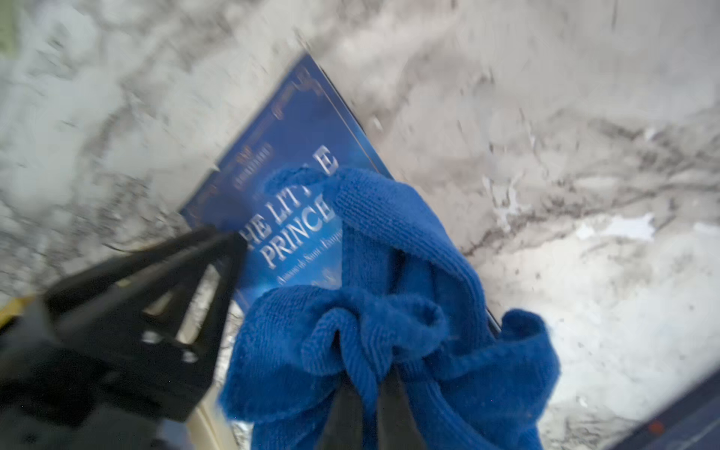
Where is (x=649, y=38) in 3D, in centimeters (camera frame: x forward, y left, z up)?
(11.7, -13.4, 8.0)

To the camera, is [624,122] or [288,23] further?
[288,23]

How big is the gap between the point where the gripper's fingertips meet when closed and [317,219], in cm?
8.9

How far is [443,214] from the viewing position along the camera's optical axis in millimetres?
150

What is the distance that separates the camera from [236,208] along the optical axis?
0.576 feet

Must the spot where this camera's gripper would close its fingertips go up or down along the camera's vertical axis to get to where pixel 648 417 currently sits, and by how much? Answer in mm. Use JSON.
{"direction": "down", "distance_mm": 47}

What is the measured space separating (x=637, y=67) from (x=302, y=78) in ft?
0.570

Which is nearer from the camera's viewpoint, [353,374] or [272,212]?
[353,374]

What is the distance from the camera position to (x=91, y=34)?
203 millimetres

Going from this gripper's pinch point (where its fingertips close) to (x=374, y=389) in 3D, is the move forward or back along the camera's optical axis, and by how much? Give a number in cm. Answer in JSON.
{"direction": "back", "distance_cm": 2.6}

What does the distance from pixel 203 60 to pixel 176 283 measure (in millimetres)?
147

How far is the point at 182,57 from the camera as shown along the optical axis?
0.602 ft

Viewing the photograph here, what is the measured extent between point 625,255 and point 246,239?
221 mm

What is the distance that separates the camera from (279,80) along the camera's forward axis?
166 millimetres

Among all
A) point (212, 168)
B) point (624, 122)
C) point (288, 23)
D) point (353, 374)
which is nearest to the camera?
point (353, 374)

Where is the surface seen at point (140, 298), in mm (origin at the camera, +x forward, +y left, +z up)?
(111, 97, -31)

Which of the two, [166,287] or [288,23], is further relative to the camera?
[288,23]

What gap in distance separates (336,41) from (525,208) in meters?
0.143

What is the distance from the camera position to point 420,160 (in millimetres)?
149

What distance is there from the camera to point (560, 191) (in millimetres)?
133

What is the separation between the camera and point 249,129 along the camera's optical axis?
172 millimetres

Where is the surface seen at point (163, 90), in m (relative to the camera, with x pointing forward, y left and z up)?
(0.191, 0.150, 0.094)

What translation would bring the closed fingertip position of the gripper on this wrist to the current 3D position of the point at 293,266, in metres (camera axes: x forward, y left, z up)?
(0.074, 0.046, 0.024)

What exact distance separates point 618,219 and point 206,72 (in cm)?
26.6

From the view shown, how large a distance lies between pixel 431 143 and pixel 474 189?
0.115 ft

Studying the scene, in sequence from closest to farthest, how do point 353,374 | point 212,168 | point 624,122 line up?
point 353,374 → point 624,122 → point 212,168

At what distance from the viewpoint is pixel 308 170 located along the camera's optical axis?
0.154 m
